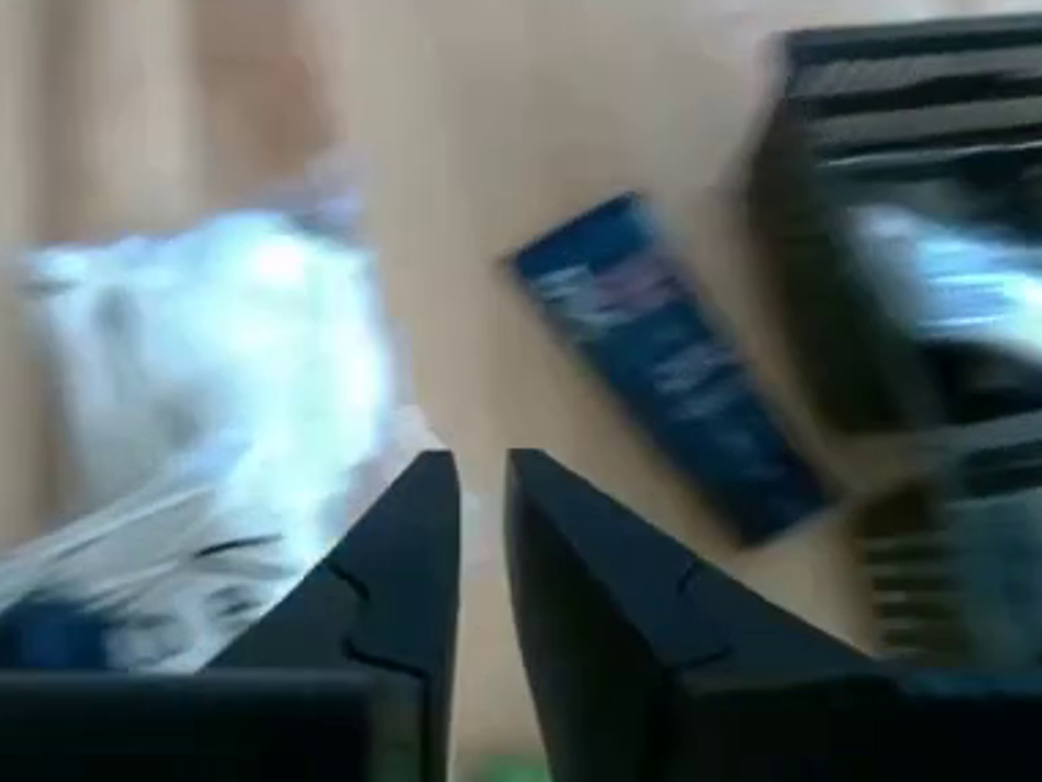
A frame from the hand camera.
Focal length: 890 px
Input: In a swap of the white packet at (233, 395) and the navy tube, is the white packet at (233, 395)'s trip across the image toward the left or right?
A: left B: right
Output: B: right
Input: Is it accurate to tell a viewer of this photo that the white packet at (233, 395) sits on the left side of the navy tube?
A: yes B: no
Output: A: yes
